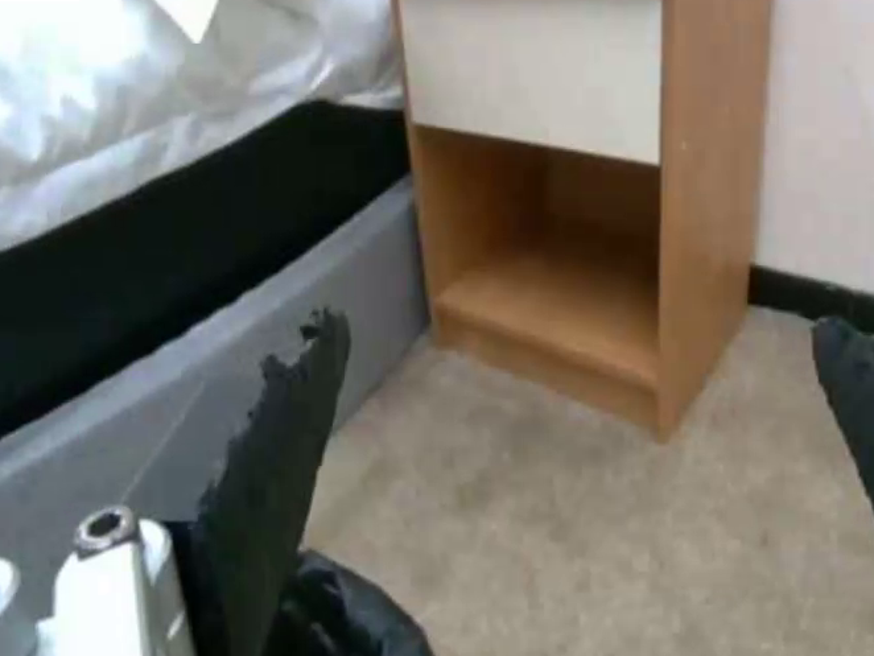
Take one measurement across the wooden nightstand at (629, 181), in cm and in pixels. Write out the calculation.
Actual size ≈ 49.0 cm
Endpoints: (417, 200), (759, 170)
Apparent size = √((759 - 417)² + (200 - 170)²) = 343 px
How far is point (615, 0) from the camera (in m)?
0.652
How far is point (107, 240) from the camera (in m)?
0.637
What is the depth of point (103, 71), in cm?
59.0
